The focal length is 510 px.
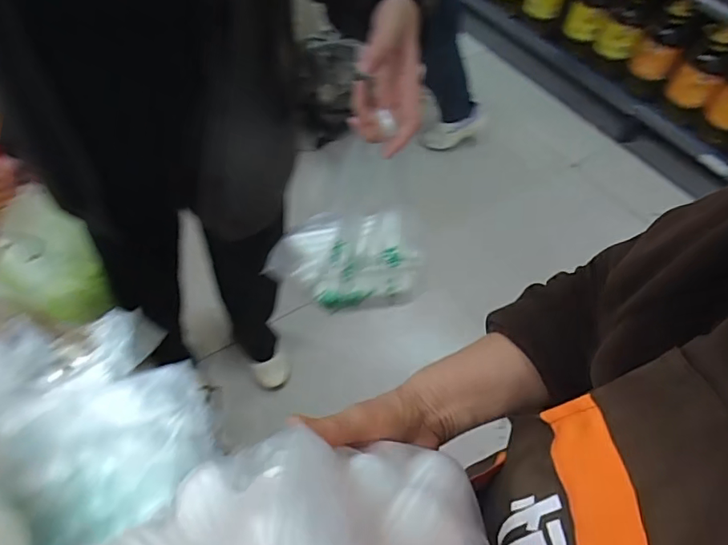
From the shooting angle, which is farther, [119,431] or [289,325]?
[289,325]

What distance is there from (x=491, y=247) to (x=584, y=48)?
108.7 centimetres

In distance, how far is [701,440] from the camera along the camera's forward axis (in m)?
0.215

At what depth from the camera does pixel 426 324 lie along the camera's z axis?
164.9 cm

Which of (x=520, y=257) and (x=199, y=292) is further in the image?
(x=520, y=257)

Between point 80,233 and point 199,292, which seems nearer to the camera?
point 80,233

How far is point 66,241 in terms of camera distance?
1.011 meters

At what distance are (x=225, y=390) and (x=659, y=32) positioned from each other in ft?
7.912

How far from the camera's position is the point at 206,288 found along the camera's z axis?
124.9 cm

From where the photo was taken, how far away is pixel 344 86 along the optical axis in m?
2.167

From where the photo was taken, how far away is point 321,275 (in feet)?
2.178

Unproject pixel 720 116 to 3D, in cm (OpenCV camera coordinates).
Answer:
(143.8, -62.9, 207.4)

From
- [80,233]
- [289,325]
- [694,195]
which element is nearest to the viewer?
[80,233]

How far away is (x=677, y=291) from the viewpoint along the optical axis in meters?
0.252

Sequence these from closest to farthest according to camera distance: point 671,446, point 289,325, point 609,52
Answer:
point 671,446, point 289,325, point 609,52

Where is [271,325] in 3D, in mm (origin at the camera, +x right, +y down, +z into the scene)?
(-271, 156, 1505)

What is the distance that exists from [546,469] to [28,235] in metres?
1.017

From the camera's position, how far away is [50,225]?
3.219 feet

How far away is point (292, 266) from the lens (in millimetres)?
710

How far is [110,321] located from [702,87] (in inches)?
95.85

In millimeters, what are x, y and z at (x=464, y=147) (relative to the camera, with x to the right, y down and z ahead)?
(458, -568, 2340)

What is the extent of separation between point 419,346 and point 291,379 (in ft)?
1.393

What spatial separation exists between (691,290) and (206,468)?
0.256m
